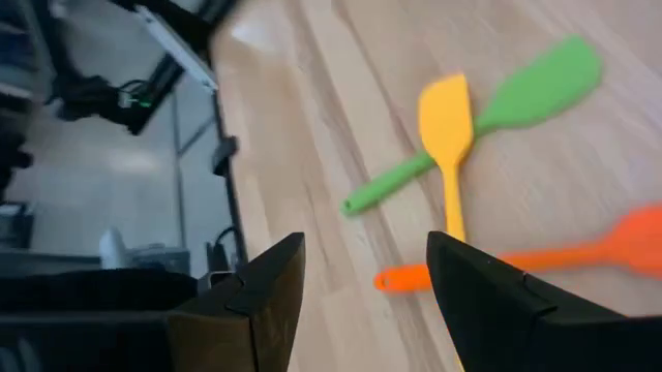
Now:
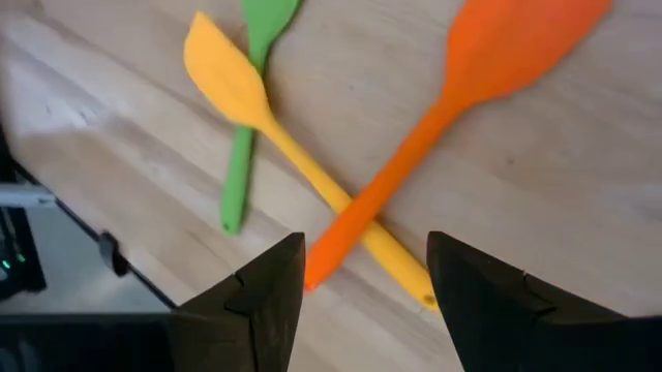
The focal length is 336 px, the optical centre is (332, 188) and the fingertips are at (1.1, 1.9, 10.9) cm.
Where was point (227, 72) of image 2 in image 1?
[450, 118]
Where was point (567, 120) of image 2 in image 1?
out of view
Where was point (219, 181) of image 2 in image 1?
[369, 175]
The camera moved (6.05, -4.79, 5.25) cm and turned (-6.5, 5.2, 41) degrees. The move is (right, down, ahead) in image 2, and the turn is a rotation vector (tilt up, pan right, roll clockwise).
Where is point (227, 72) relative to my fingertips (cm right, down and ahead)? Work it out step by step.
Match in image 1: (450, 118)
Lens distortion: small
Corrected for the turn = (450, 118) rotated by (6.5, -5.2, -41) degrees = (334, 30)
Disparity in x = 334 − 227 = 107 px
Pixels from centre = 334 − 332 = 2 px
Depth = (focal length × move right − pixels from centre × move ahead) ÷ disparity = (336 × 6.05 − 2 × 5.25) ÷ 107 = (2032.8 − 10.5) ÷ 107 = 2022.3 ÷ 107 = 18.9 cm
Right of the camera = (x − centre x) × depth ÷ focal length = (227 − 332) × 18.9 ÷ 336 = -5.9 cm
Down from the camera = (y − centre y) × depth ÷ focal length = (72 − 188) × 18.9 ÷ 336 = -6.5 cm
Offset = (right, down, depth) − fingertips = (-5.9, -6.5, 18.9) − (1.1, 1.9, 10.9) = (-7.0, -8.4, 8.0) cm
If I closed now, would that point be between the fingertips? no
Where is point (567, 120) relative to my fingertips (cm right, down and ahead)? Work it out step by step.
Match in image 1: out of view, so can't triangulate
Depth ≈ 12.4 cm
Right of the camera ≈ 8.8 cm
Down from the camera ≈ -2.6 cm
Offset = (right, down, depth) − fingertips = (8.8, -2.6, 12.4) − (1.1, 1.9, 10.9) = (7.7, -4.5, 1.5) cm
If I closed now, would that point be between the fingertips? no
